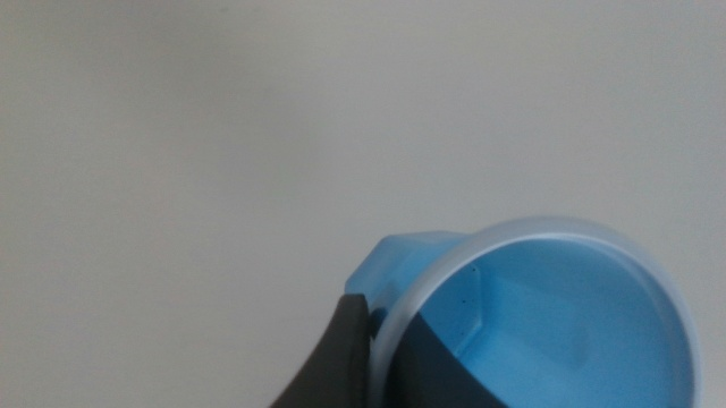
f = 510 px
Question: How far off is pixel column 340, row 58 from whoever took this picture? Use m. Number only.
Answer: 0.222

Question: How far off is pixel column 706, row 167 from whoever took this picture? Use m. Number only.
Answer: 0.227

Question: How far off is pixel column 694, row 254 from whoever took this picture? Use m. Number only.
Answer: 0.227

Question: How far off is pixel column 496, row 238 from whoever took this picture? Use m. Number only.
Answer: 0.224

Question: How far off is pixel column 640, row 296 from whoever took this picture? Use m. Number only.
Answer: 0.207

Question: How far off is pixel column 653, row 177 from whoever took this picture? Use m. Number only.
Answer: 0.227

